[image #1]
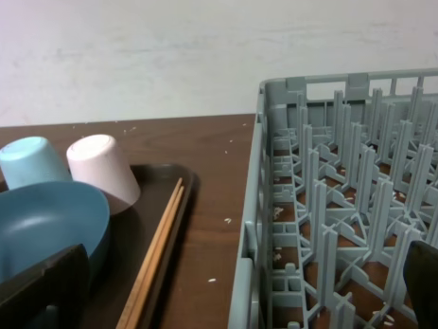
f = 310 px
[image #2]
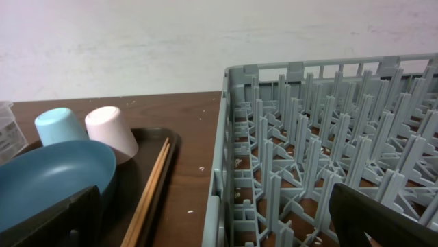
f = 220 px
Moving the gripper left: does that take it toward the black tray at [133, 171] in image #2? Yep.
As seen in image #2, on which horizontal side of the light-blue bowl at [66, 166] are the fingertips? Right.
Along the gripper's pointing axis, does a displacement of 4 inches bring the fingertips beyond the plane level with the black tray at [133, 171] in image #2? Nope.
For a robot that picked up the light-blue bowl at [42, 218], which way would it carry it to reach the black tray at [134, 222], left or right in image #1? Right.
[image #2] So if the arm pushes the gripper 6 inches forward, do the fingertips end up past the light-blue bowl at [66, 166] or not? Nope.
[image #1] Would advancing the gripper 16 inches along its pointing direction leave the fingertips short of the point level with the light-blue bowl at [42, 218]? Nope.
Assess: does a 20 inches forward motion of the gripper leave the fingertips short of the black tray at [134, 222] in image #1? Nope.
